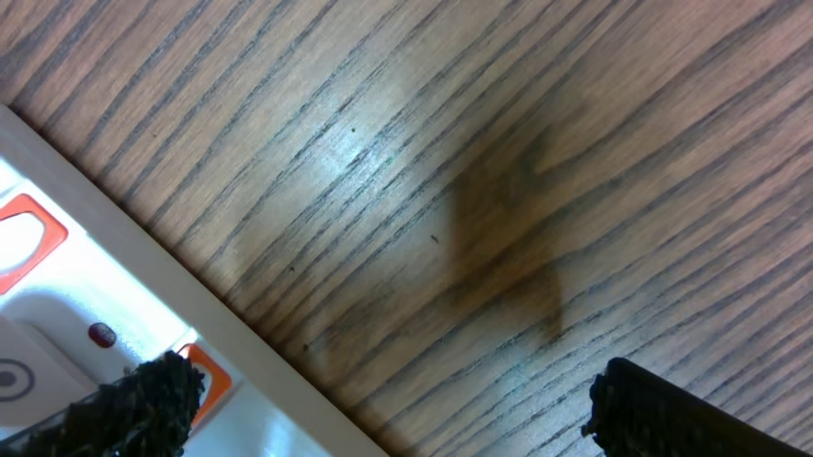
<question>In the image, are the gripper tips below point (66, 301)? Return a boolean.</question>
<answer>True.</answer>
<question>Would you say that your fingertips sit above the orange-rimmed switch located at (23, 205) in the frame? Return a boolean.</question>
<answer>False.</answer>
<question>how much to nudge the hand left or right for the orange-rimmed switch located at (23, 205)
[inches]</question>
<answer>Left by 4 in.</answer>
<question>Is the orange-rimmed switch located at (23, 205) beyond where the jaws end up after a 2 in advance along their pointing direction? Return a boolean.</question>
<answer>False</answer>
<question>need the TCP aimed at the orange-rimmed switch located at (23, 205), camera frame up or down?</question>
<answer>Up.</answer>
